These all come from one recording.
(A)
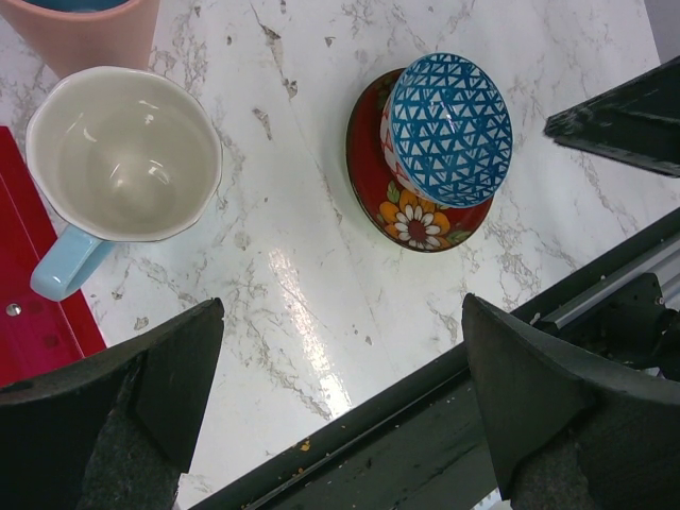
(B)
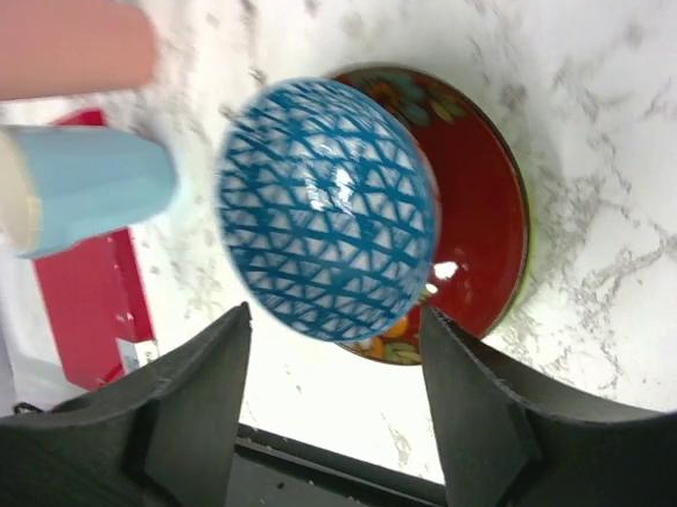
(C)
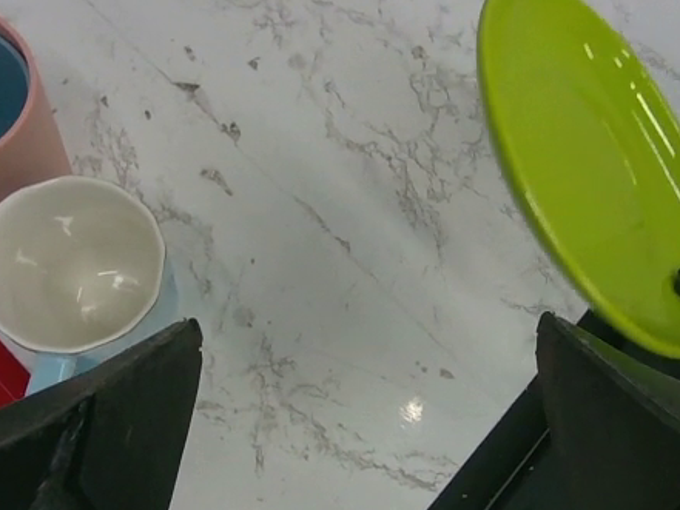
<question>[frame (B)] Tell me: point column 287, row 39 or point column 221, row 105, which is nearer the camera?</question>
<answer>point column 287, row 39</answer>
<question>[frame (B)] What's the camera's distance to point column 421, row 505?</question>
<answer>roughly 0.31 m</answer>
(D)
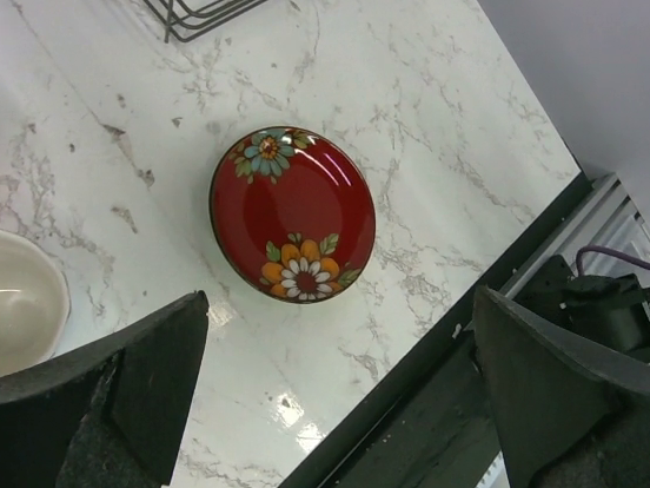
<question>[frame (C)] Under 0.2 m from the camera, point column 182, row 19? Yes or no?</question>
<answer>no</answer>
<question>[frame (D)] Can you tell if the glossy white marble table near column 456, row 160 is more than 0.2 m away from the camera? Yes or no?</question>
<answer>yes</answer>
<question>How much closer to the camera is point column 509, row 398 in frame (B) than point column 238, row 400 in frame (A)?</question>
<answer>0.24 m</answer>
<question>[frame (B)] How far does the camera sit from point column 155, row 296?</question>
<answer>roughly 0.43 m</answer>
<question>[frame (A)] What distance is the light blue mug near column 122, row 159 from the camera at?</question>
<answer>roughly 0.29 m</answer>
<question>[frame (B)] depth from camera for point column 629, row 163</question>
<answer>roughly 0.19 m</answer>
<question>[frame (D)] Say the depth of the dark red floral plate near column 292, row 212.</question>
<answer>roughly 0.42 m</answer>
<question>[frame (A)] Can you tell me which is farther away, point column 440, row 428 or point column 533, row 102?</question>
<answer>point column 533, row 102</answer>
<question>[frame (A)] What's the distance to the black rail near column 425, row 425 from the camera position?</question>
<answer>roughly 0.38 m</answer>
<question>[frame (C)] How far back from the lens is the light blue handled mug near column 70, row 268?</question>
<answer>roughly 0.37 m</answer>
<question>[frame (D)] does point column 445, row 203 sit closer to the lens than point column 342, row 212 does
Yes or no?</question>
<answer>no</answer>
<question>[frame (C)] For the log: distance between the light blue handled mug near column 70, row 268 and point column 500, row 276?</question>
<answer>roughly 0.28 m</answer>
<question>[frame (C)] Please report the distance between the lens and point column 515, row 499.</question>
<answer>roughly 0.38 m</answer>
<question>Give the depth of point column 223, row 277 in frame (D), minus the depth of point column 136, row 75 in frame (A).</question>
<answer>0.20 m</answer>
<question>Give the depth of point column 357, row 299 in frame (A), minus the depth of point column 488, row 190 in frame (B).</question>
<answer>0.16 m</answer>
